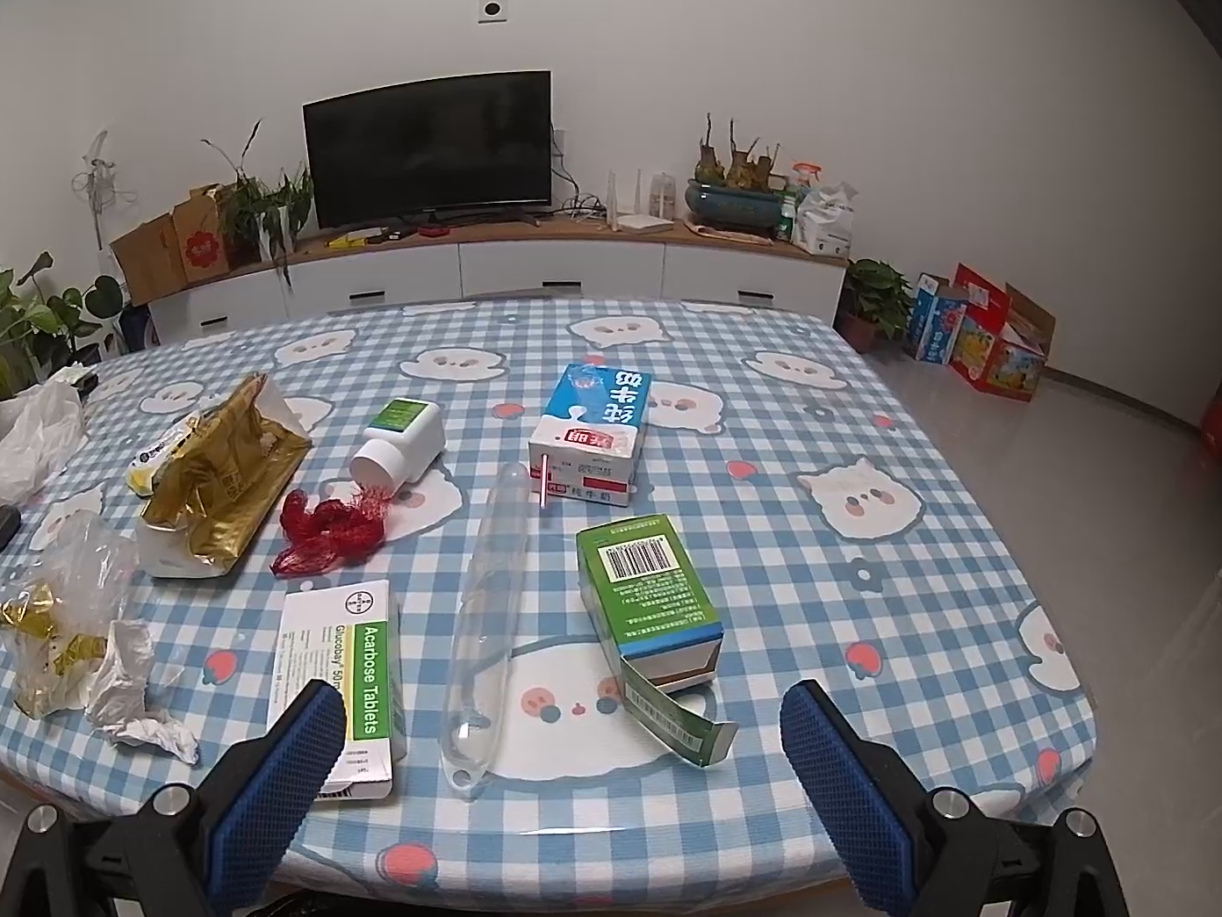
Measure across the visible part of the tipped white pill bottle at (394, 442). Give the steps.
Actual size ≈ 5.2 cm
Endpoints: (370, 421), (427, 471)
Size in pixels = sqrt((427 - 370)^2 + (471 - 421)^2) = 76 px
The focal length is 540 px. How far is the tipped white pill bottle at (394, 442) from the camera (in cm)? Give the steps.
Distance from the camera = focal length * actual size / size in pixels = 540 * 5.2 / 76 = 36.9 cm
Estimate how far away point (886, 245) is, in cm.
150.0
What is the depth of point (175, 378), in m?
0.52
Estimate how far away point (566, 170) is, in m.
1.36
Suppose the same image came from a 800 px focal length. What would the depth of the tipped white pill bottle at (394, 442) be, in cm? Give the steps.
Distance from the camera = focal length * actual size / size in pixels = 800 * 5.2 / 76 = 54.7 cm
